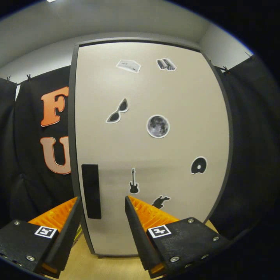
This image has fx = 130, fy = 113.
Need depth of the spot at pixel <161, 96> from the camera.
(A) 0.528 meters (B) 0.260 meters
Answer: (B)
quick check: the shoe cabinet at <150, 147> or the spot at pixel <46, 198> closer to cam?
(A) the spot at pixel <46, 198> (B) the shoe cabinet at <150, 147>
Answer: (B)
Find the distance between the moon at <158, 126> and the camera.
(A) 0.085 meters (B) 0.147 meters (C) 0.049 meters (D) 0.255 meters
Answer: (D)
Estimate the camera's range to the spot at pixel <59, 178>.
(A) 0.208 meters (B) 1.341 meters (C) 0.388 meters (D) 0.721 meters
Answer: (D)
If I'm looking through this camera, how far away is the guitar at <133, 181>?
(A) 0.247 meters (B) 0.122 meters (C) 0.173 meters (D) 0.086 meters
Answer: (A)
Under 0.4 meters from the camera, the spot at pixel <93, 92>?
(A) No (B) Yes
Answer: (B)
Give me the range from the camera to the spot at pixel <37, 92>.
(A) 0.723 meters (B) 0.350 meters
Answer: (A)
I want to know how far the spot at pixel <173, 167> is from the camera.
(A) 0.259 meters (B) 0.519 meters (C) 1.039 meters
Answer: (A)
